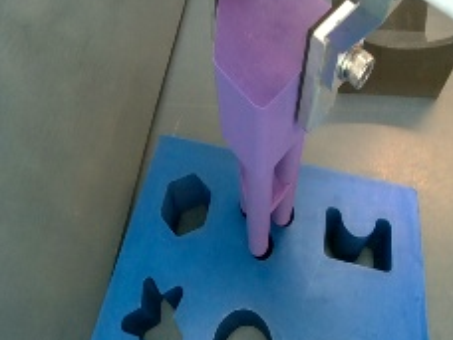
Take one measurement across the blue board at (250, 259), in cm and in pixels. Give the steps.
Physical size ~ 23.2 cm
Endpoints: (120, 259), (422, 259)
Size in the image = 422 - 120 = 302 px
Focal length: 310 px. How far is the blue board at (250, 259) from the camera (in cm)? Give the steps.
Distance = focal length * physical size / size in the image = 310 * 23.2 / 302 = 23.8 cm
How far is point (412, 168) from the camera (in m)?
0.322
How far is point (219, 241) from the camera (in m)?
0.247
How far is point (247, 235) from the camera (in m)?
0.247
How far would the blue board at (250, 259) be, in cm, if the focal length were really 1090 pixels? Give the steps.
Distance = focal length * physical size / size in the image = 1090 * 23.2 / 302 = 83.7 cm
